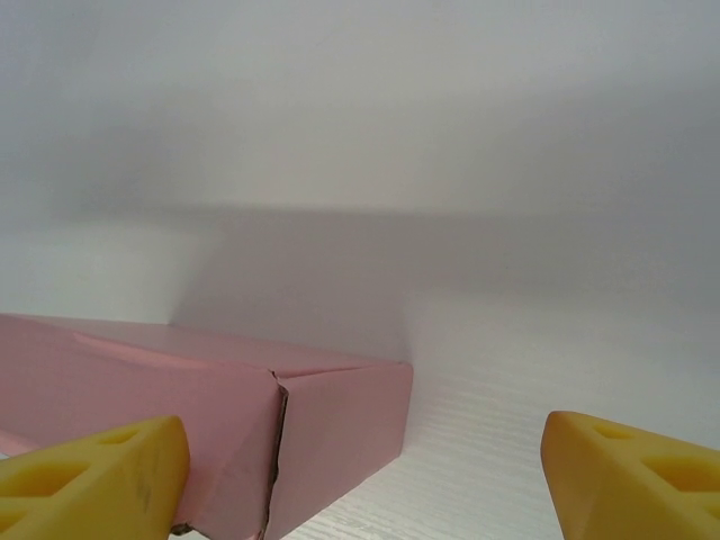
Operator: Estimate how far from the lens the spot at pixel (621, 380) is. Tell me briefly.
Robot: It's roughly 162 mm from the lens.
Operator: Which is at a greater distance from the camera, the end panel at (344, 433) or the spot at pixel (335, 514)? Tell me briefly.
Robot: Farther: the spot at pixel (335, 514)
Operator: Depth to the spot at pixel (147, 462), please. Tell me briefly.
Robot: Approximately 79 mm.
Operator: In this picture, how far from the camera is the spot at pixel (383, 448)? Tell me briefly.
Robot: Around 170 mm.
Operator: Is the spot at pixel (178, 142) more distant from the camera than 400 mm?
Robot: No.
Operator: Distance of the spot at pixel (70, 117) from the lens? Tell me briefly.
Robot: Somewhere near 337 mm.
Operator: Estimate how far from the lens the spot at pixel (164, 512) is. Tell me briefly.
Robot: Close to 85 mm.
